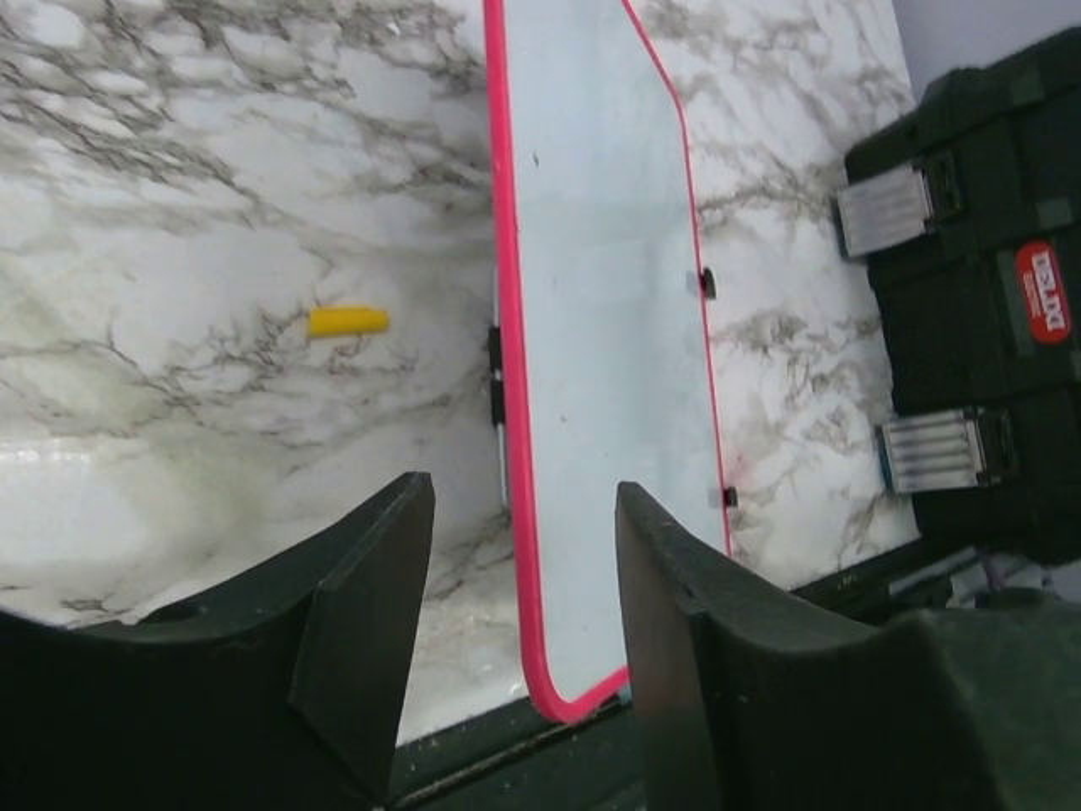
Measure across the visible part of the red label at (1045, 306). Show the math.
Actual size ≈ 8.1 cm
Edge pixels: (1032, 243), (1054, 344)
Apparent size = √((1054 - 1032)² + (344 - 243)²) = 103 px
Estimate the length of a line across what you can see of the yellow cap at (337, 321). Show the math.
Actual size ≈ 4.1 cm
Edge pixels: (308, 321), (389, 321)
Apparent size = 389 - 308 = 81 px
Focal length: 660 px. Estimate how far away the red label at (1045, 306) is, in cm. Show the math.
Distance = focal length · actual size / apparent size = 660 · 8.1 / 103 = 51.9 cm
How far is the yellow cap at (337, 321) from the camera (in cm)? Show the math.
Distance = focal length · actual size / apparent size = 660 · 4.1 / 81 = 33.4 cm
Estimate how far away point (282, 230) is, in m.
0.338
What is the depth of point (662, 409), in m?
0.340
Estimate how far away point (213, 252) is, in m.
0.318
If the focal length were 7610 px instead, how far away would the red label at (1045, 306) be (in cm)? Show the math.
Distance = focal length · actual size / apparent size = 7610 · 8.1 / 103 = 598.5 cm
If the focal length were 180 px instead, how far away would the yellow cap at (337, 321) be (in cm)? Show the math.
Distance = focal length · actual size / apparent size = 180 · 4.1 / 81 = 9.1 cm
